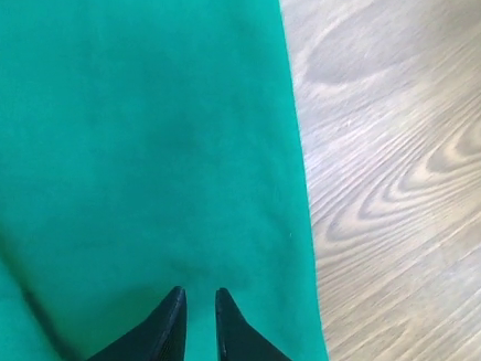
Q: Is the green cloth at column 79, row 140 beyond where the jaws end up after a 2 cm advance along their pointing direction? Reply YES or NO.
A: YES
Q: Could you work out how far sideways the hand must move to line up with the green cloth at column 79, row 140 in cm? No need to be exact.
A: 4 cm to the left
